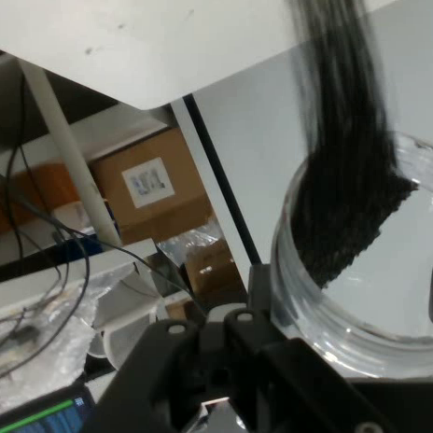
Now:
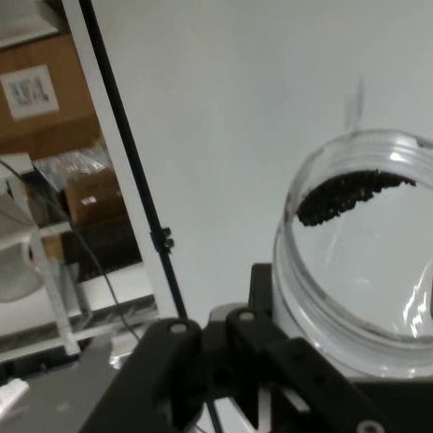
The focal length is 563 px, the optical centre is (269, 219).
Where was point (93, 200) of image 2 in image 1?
[210, 268]
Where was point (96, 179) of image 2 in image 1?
[211, 250]
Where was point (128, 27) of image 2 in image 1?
[228, 115]
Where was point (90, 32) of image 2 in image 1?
[197, 127]
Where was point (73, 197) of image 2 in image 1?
[192, 269]
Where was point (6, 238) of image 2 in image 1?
[135, 311]
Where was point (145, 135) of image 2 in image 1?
[252, 210]
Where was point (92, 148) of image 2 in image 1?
[206, 225]
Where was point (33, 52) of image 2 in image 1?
[148, 147]
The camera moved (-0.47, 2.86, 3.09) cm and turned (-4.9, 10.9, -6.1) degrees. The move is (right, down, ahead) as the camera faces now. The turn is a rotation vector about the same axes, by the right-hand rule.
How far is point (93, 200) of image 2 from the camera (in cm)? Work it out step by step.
Same point in image 1: (210, 268)
Lens distortion: small
Corrected for the turn = (210, 268) rotated by (4.9, -10.9, 6.1) degrees = (96, 208)
Shift in y = 208 - 200 = 8 px, too small to triangulate
Depth ≈ 174.4 cm
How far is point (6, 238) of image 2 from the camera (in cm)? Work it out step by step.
Same point in image 1: (135, 311)
Lens distortion: small
Corrected for the turn = (135, 311) rotated by (4.9, -10.9, 6.1) degrees = (10, 245)
Shift in y = 245 - 238 = 7 px, too small to triangulate
Depth ≈ 224.2 cm
